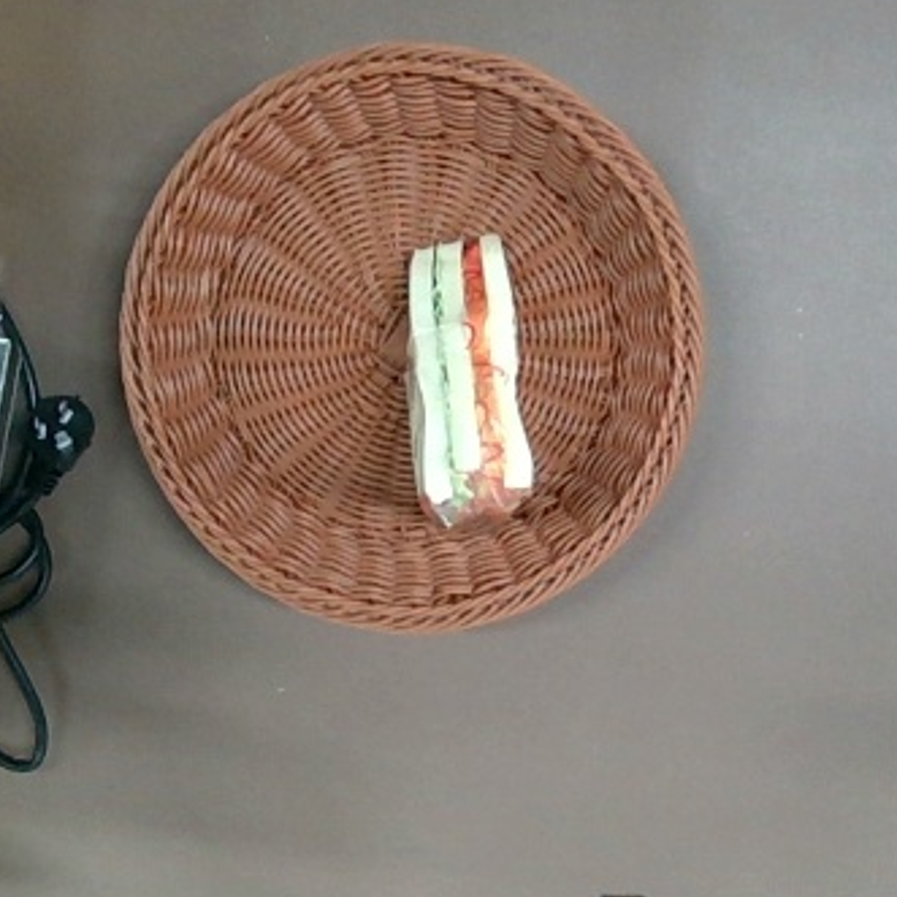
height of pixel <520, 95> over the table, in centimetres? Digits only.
5.4
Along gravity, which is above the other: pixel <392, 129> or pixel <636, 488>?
pixel <636, 488>
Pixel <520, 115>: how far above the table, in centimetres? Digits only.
4.3
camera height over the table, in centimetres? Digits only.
58.2
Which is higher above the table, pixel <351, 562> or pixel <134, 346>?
pixel <134, 346>
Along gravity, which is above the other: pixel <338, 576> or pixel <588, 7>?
pixel <338, 576>
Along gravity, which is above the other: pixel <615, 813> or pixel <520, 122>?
pixel <520, 122>
